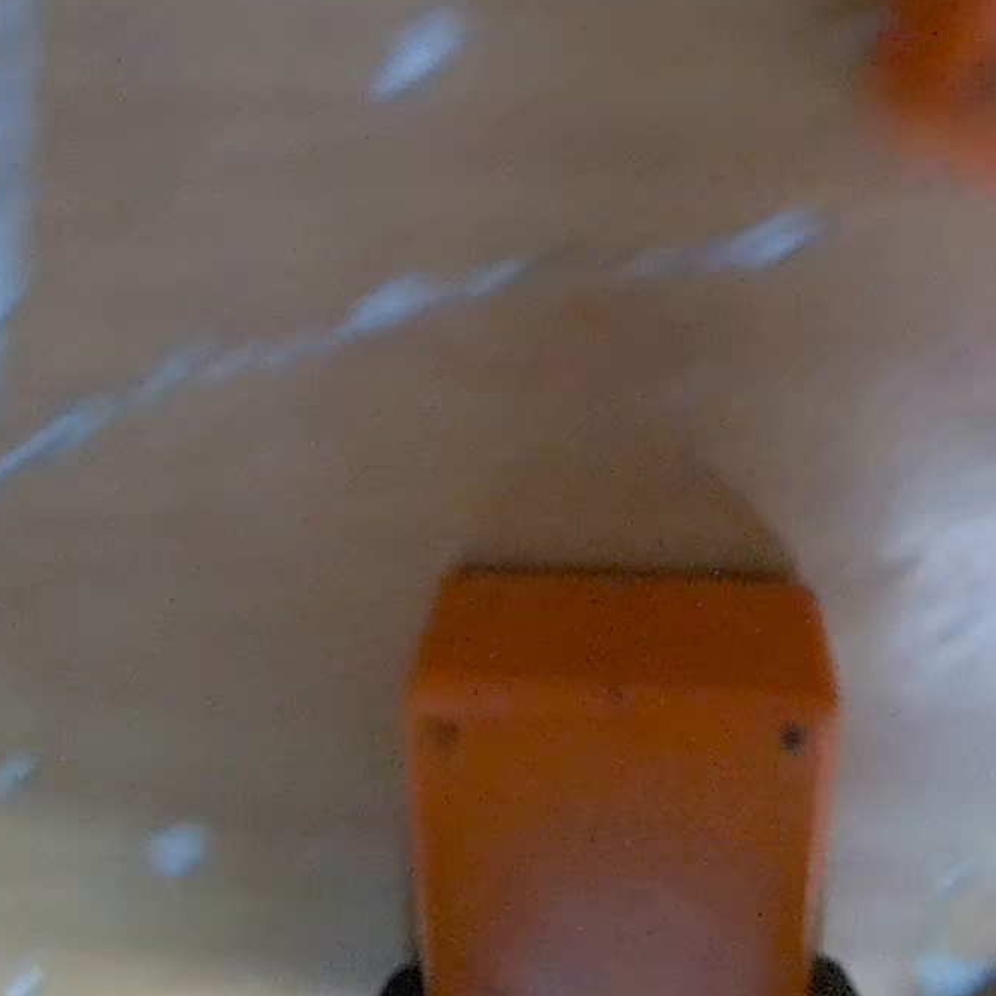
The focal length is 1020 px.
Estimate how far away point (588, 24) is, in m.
0.061
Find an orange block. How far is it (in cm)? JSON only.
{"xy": [617, 735], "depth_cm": 6.7}
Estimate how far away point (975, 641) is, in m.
0.081
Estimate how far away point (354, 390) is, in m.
0.071
